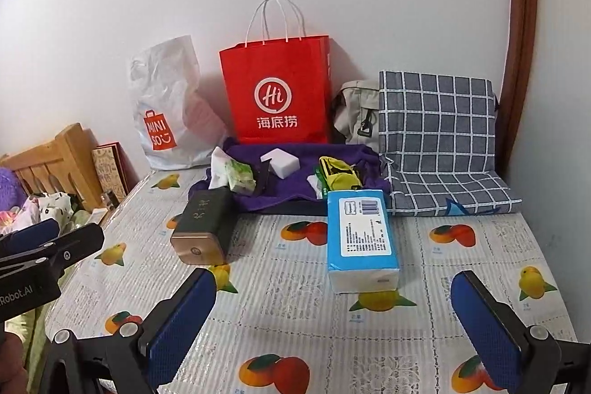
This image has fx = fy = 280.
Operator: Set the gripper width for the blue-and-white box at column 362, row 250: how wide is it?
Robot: 8.6 centimeters
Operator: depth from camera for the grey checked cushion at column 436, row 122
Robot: 53.4 centimeters
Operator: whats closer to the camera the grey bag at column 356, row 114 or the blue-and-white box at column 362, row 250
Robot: the blue-and-white box
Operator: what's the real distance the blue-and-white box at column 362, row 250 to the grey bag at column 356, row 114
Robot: 36.2 centimeters
